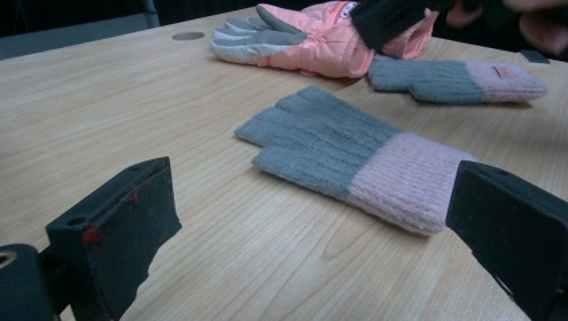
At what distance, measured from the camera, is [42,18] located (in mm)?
1231

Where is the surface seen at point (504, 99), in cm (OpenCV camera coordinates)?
(20.6, -5.8, 27.0)

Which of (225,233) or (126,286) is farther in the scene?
(225,233)

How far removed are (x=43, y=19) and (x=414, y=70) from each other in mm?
1574

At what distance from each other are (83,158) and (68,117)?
0.247ft

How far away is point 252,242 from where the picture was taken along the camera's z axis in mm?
152

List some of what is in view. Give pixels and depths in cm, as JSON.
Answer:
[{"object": "glove", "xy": [348, 154], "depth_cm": 19.1}]

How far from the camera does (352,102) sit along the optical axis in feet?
0.907

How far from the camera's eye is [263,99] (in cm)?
28.1

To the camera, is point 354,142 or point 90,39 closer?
point 354,142

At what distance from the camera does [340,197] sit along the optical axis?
0.169m

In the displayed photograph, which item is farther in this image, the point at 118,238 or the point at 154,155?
the point at 154,155

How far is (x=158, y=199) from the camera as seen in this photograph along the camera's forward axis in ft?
0.267

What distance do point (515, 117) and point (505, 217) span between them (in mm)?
244

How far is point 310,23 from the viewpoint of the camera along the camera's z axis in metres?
0.347

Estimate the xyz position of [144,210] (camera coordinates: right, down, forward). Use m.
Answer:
(-0.036, 0.013, 0.075)

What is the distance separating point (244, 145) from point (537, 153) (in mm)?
218

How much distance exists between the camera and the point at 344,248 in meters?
0.149
